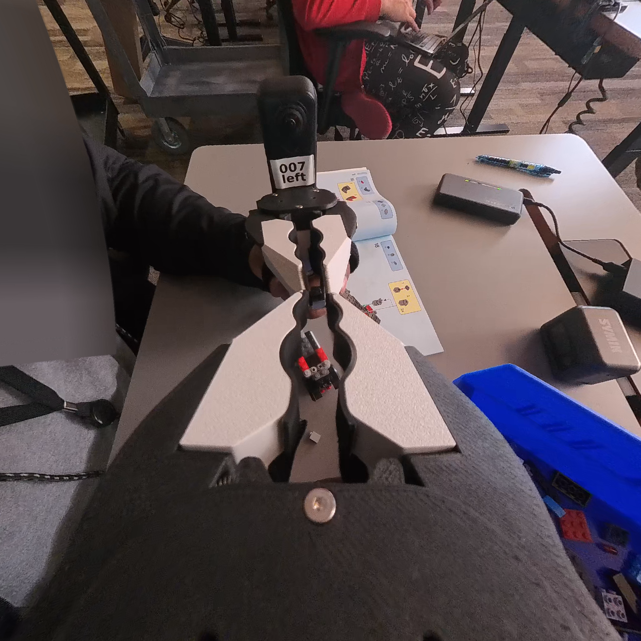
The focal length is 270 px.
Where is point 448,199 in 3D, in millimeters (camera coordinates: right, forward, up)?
(204, 430, 194)

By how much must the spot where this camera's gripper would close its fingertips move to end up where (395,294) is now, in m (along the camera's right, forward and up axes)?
(0.104, 0.218, 0.021)

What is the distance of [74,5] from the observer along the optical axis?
288.0 cm

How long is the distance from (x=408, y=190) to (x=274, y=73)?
6.216 ft

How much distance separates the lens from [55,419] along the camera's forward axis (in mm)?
268

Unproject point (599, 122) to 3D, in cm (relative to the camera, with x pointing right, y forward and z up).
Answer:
(205.8, 198.7, 146.4)

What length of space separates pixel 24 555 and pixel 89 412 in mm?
119

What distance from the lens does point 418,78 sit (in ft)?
3.01

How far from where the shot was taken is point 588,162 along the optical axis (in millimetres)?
493

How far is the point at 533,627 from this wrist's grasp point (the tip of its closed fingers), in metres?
0.13

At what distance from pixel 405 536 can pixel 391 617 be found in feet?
0.04

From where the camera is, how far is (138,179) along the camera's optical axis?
0.34 m

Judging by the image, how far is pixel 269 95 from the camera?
0.20 metres

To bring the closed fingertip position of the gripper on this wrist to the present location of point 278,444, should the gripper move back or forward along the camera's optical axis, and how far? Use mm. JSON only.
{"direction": "back", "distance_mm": 82}

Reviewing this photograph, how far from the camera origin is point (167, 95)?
1475 mm

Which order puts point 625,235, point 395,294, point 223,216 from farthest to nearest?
point 625,235
point 395,294
point 223,216

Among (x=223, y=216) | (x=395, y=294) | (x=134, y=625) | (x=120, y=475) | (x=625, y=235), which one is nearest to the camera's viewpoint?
(x=134, y=625)

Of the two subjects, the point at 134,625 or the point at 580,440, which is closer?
the point at 134,625

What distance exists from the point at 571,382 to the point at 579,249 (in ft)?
0.72

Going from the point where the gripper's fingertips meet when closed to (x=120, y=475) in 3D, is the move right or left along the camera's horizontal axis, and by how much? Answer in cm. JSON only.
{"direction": "left", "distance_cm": 4.2}

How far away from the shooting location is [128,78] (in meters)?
1.40

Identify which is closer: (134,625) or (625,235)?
(134,625)

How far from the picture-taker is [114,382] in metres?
0.33

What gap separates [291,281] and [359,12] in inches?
45.02

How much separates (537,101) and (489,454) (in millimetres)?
3080

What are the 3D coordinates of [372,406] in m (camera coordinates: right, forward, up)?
(0.014, 0.075, -0.024)

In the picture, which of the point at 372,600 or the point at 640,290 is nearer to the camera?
the point at 372,600
